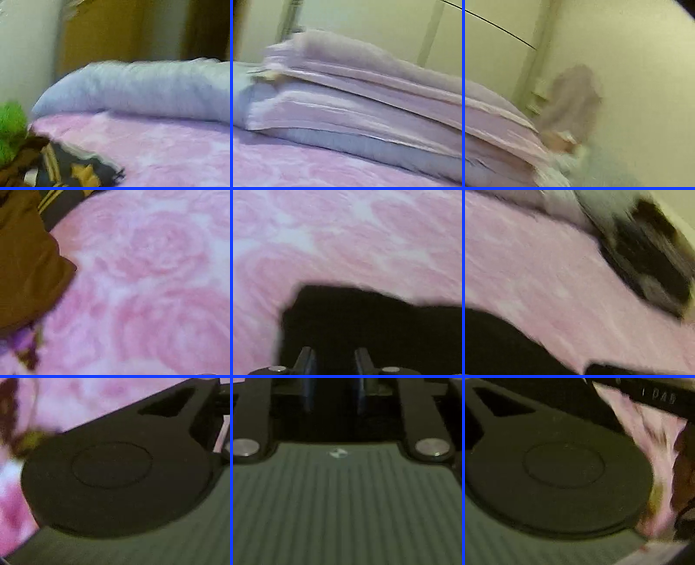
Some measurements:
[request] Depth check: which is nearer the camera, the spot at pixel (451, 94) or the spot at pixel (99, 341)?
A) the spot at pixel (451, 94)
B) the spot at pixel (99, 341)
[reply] B) the spot at pixel (99, 341)
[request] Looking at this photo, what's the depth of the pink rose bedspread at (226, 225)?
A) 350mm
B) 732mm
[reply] A) 350mm
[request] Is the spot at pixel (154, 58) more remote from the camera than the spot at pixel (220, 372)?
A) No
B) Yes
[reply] B) Yes
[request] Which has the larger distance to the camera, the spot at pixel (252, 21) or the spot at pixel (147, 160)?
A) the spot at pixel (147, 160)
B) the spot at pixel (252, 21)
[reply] B) the spot at pixel (252, 21)
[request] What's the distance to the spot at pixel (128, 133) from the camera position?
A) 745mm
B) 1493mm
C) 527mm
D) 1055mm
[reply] C) 527mm
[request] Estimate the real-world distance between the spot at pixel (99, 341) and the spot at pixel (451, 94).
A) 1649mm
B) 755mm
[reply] B) 755mm
